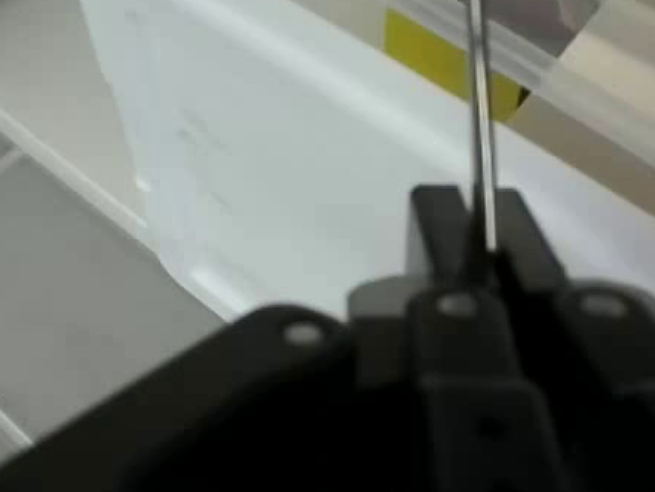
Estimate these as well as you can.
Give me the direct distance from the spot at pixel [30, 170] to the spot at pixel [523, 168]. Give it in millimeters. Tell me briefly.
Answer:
Close to 357mm.
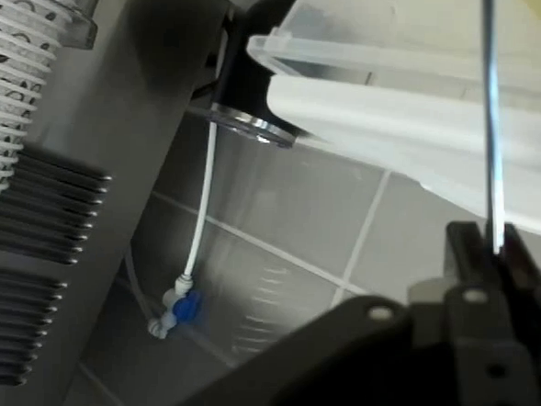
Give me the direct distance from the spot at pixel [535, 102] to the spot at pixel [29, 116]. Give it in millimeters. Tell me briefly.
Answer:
Close to 389mm.
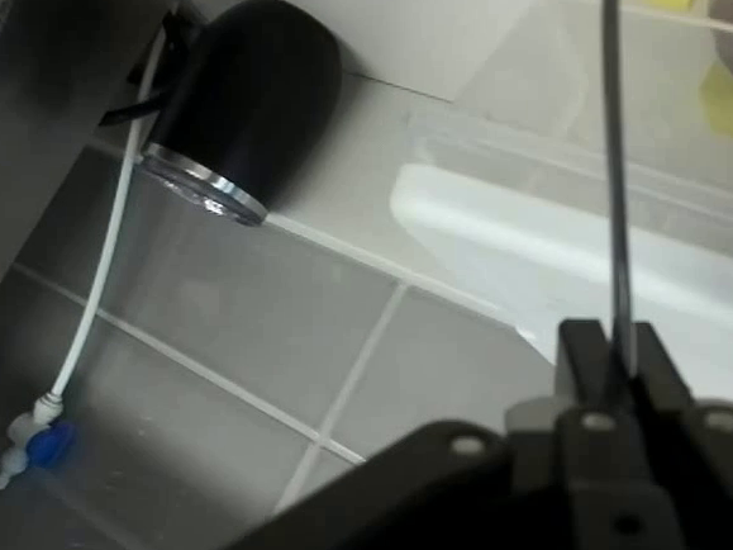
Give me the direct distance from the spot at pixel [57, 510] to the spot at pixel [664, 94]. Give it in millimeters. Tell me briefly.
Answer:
Close to 469mm.
